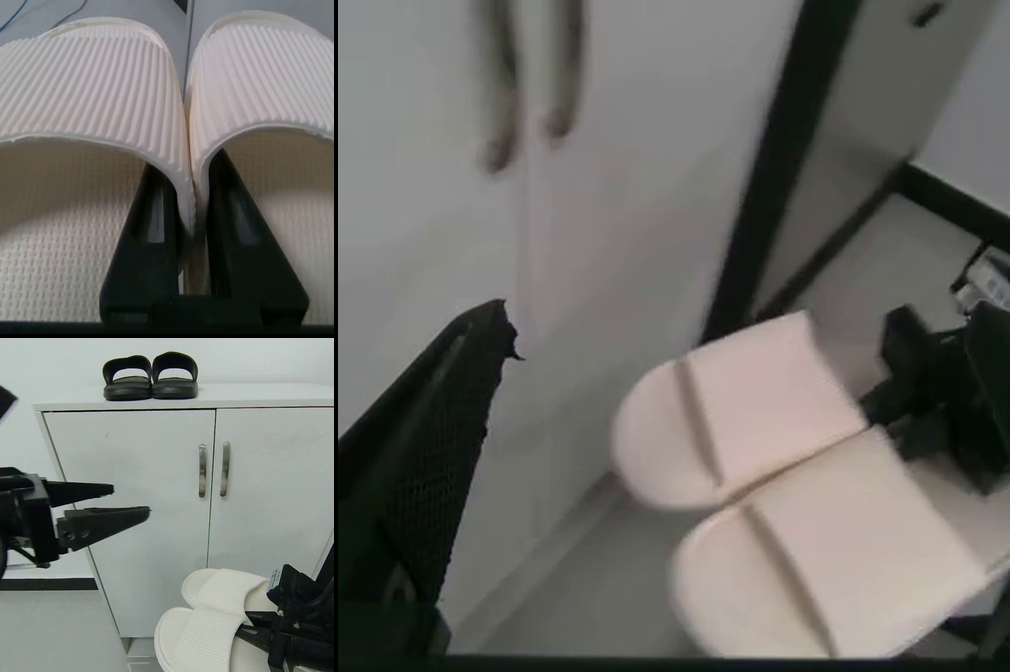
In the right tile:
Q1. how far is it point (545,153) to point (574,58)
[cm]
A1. Around 4.1 cm.

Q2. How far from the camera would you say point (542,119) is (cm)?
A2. That's 25.6 cm.

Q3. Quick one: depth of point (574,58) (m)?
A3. Somewhere near 0.258 m.

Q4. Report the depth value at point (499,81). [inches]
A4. 9.0 in.

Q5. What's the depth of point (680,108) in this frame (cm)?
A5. Estimated at 34.9 cm.

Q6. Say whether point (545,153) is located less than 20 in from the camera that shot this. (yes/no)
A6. Yes.

